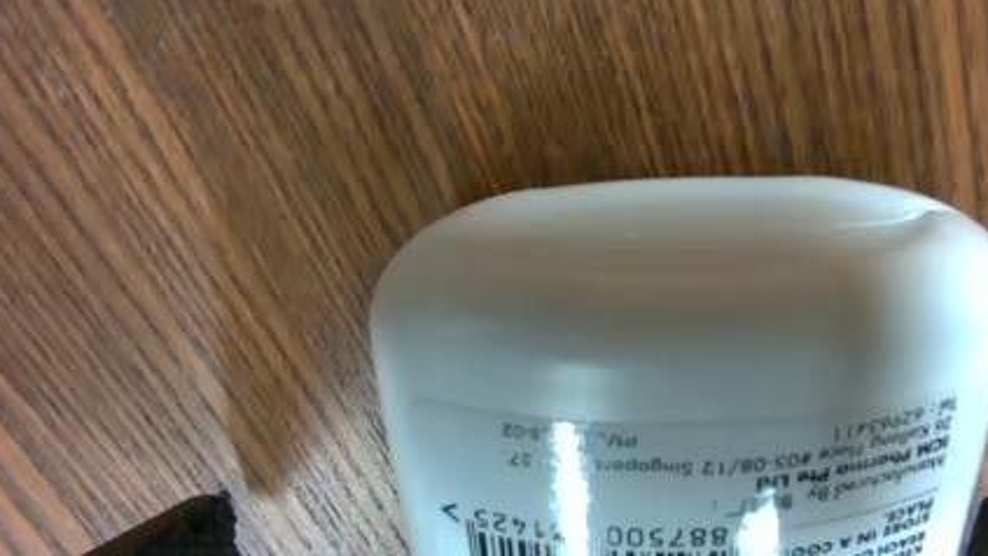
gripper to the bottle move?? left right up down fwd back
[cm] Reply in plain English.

Go 0.9 cm to the right, 3.1 cm up and 0.6 cm back.

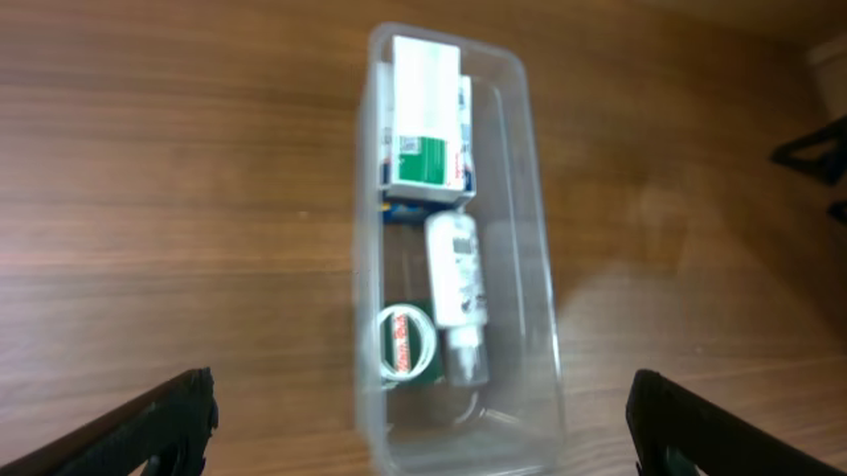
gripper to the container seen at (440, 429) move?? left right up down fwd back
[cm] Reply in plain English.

Go 1.3 cm to the right, 22.6 cm down and 17.9 cm forward.

